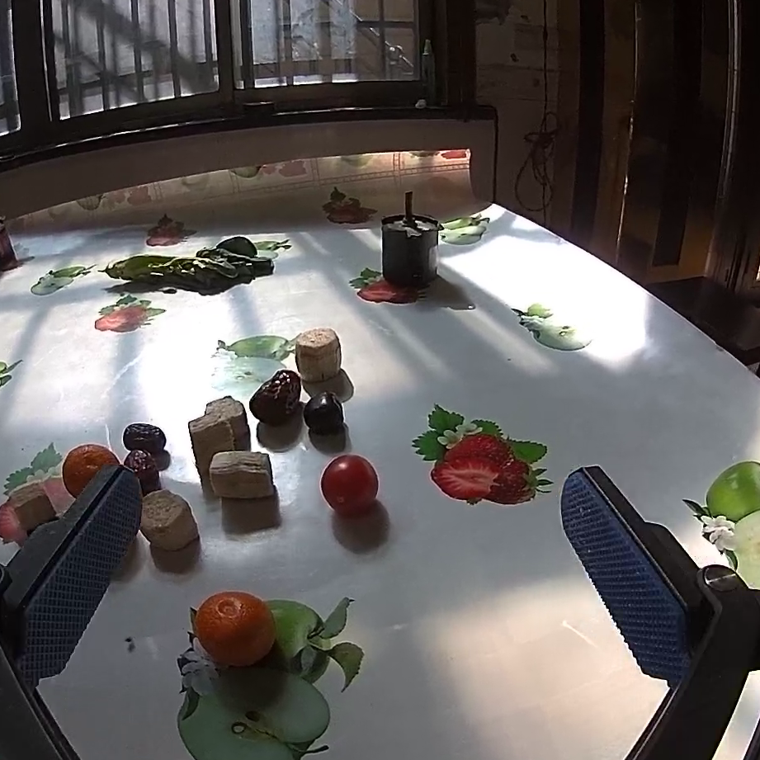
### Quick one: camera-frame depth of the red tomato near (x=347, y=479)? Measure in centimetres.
24.6 centimetres.

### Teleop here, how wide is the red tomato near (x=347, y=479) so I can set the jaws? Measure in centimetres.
Something like 2.9 centimetres.

